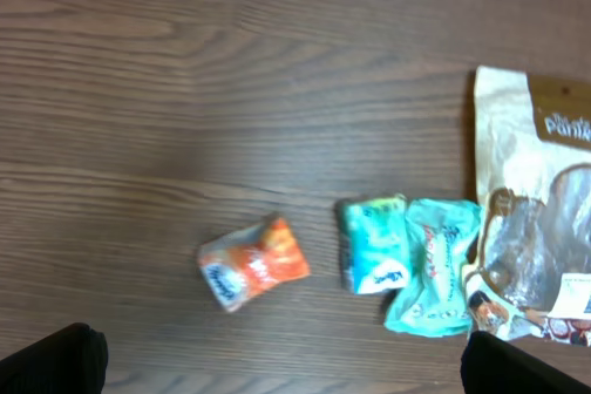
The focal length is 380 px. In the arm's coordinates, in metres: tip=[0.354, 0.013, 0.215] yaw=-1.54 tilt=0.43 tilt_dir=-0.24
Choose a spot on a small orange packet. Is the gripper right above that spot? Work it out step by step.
Small orange packet: pixel (251, 259)
Going straight down, the gripper lands at: (249, 246)
Offset right in the image ~ 0.002 m
Offset up in the image ~ -0.010 m
Image right, in the arm's axes = (cos(yaw), sin(yaw)) = (cos(-1.54), sin(-1.54)) = (0.031, -1.000)
Image up, in the arm's axes = (-sin(yaw), cos(yaw)) = (1.000, 0.031)
Move = offset right * image right + offset up * image up = 0.002 * (0.031, -1.000) + (-0.010) * (1.000, 0.031) = (-0.010, -0.002) m
New position = tip + move = (0.354, 0.013) + (-0.010, -0.002) = (0.344, 0.011) m
Distance to move = sqrt((-0.010)**2 + (-0.002)**2) = 0.010 m
Lined up (within 0.02 m)? 0.010 < 0.02, so yes
